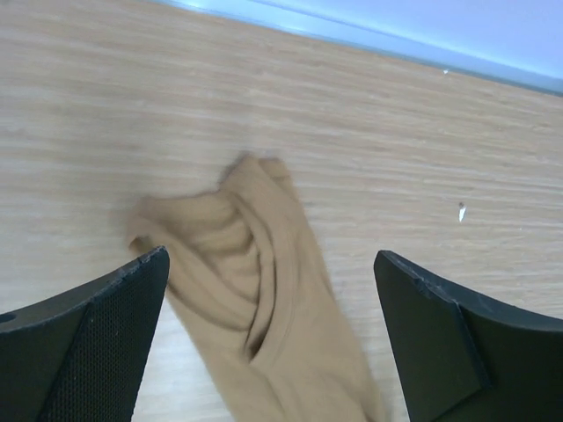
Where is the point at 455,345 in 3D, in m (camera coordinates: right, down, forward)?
(0.042, 0.032, 0.084)

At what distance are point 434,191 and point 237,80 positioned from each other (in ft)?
0.936

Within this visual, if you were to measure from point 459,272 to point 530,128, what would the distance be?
0.252 meters

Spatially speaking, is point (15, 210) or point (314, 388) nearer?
point (15, 210)

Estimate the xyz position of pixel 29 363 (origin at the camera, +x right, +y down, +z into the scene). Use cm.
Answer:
(-4.7, 2.8, 6.4)

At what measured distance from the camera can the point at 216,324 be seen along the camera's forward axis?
1.169 feet

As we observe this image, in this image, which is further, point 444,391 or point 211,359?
point 211,359

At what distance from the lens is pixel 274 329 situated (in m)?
0.376

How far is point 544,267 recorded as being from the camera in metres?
0.522

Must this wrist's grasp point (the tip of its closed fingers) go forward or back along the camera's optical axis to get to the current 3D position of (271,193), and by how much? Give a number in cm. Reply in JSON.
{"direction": "forward", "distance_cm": 22.8}

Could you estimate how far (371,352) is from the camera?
0.418 meters

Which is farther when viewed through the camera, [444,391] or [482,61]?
[482,61]

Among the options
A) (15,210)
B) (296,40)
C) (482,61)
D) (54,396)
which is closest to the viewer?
(54,396)

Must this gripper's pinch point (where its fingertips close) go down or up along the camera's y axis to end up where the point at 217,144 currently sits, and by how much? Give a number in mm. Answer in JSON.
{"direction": "up", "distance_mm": 89}

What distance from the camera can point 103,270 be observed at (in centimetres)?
32.1

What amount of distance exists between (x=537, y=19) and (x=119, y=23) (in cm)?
45.2

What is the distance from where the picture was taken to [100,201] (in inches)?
12.65

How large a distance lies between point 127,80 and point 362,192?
28.0 centimetres

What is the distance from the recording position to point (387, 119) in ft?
1.409

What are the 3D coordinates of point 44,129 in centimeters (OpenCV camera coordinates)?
(-21.4, -7.5, 30.7)

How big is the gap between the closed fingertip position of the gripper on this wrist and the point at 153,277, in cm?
5.0

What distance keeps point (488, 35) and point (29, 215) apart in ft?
1.773

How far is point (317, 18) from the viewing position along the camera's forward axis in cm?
39.0

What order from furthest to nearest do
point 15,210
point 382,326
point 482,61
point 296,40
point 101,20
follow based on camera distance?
point 482,61 → point 382,326 → point 296,40 → point 101,20 → point 15,210

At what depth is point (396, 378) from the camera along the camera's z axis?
43.0cm

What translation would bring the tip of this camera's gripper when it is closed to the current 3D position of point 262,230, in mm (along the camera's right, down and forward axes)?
(-18, 1, 225)

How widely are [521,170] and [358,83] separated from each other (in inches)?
11.57
